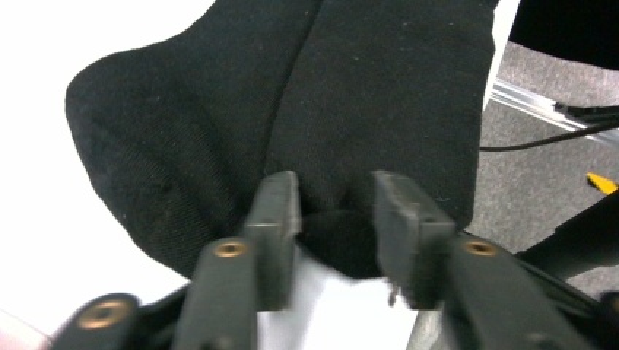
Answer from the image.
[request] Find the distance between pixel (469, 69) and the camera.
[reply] ~0.134 m
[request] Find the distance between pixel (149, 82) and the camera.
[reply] ~0.093 m
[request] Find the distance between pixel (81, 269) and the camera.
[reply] ~0.099 m
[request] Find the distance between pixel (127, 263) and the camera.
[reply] ~0.102 m
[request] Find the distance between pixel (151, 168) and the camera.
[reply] ~0.080 m
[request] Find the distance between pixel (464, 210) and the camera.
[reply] ~0.105 m
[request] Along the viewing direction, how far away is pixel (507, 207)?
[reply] ~0.873 m
